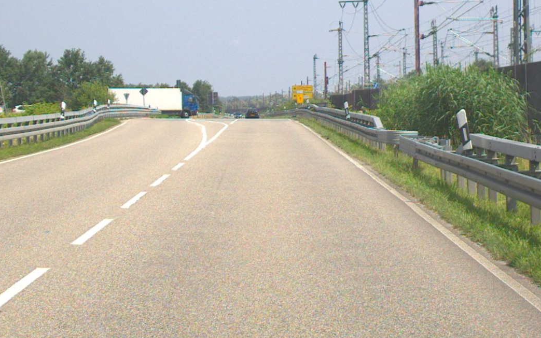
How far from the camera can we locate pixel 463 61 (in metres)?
47.7

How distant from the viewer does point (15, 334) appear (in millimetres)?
11230

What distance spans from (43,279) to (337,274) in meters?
2.49

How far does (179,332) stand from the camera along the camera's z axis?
11478 millimetres

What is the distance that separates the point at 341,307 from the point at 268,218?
913 centimetres

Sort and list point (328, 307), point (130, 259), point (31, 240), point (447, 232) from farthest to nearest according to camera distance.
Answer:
1. point (447, 232)
2. point (31, 240)
3. point (130, 259)
4. point (328, 307)

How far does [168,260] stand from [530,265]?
3.26 meters

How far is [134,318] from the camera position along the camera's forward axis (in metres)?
12.1

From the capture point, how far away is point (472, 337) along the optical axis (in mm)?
11219

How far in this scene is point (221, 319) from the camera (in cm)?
1215

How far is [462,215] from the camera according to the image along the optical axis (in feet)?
70.6

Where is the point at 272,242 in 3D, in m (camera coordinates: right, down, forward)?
(0.02, 0.75, 18.25)

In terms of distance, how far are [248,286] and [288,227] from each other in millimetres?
6156

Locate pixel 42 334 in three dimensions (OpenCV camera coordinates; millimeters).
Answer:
(-1442, 1036, 11272)

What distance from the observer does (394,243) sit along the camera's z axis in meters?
18.2

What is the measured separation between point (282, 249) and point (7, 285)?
4.08m

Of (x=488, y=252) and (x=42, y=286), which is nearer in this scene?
(x=42, y=286)

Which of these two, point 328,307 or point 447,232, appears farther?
point 447,232

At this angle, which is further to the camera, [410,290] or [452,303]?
[410,290]

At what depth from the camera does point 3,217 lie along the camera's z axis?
21709 millimetres

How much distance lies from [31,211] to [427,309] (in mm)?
10931

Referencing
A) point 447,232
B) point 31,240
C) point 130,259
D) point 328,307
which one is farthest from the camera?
point 447,232

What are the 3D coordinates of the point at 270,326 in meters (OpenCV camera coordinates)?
(0.00, 1.02, 11.64)
